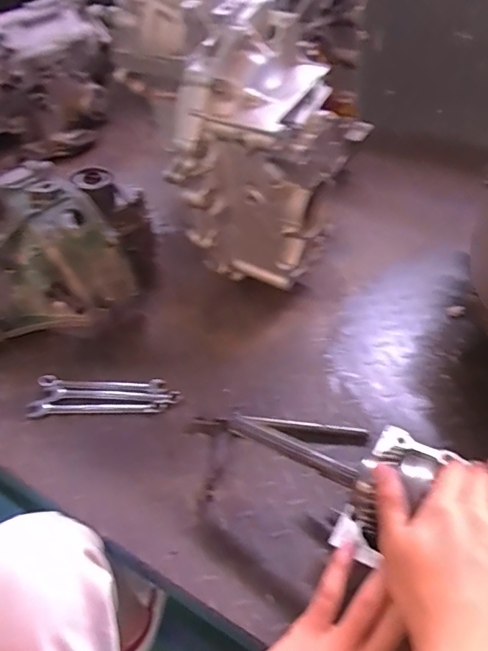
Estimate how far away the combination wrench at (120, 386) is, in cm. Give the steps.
Opposite edges: (37, 382), (166, 385)
Actual size parallel to the image plane ≈ 16.7 cm
Apparent size = √((166 - 37)² + (385 - 382)²) = 129 px
Focal length ≈ 500 px
Distance = focal length · actual size / apparent size = 500 · 16.7 / 129 = 64.7 cm
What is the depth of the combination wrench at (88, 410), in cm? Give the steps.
Opposite edges: (26, 411), (168, 406)
Actual size parallel to the image plane ≈ 17.6 cm
Apparent size = √((168 - 26)² + (411 - 406)²) = 142 px
Distance = focal length · actual size / apparent size = 500 · 17.6 / 142 = 62.0 cm
